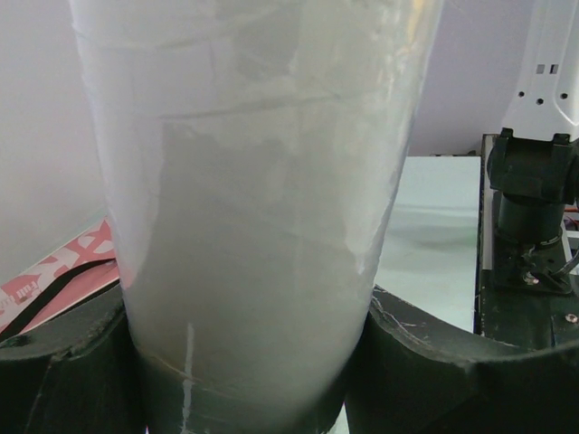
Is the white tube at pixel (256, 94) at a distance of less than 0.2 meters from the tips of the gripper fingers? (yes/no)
Yes.

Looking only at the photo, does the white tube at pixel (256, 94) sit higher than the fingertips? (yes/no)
Yes.

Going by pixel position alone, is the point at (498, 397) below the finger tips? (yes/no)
Yes.

